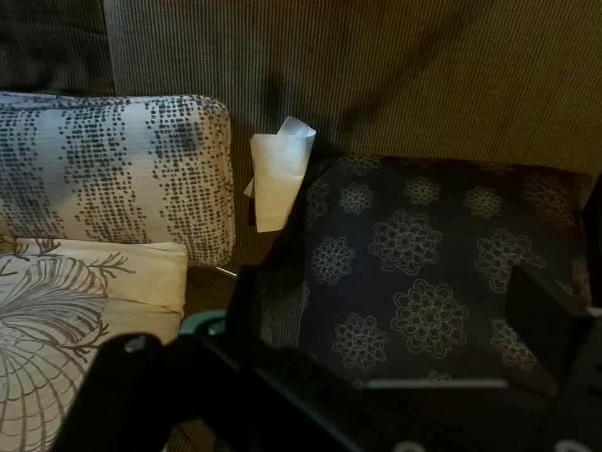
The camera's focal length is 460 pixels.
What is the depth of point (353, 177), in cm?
73.8
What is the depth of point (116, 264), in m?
0.677
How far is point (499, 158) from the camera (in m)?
0.745
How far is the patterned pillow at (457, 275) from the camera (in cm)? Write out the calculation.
Real span ≈ 42.0 cm
Endpoints: (306, 267), (587, 282)
Span in pixels = sqrt((587 - 306)^2 + (282 - 267)^2) = 281 px
Distance from the camera = focal length * real span / span in pixels = 460 * 42.0 / 281 = 68.8 cm
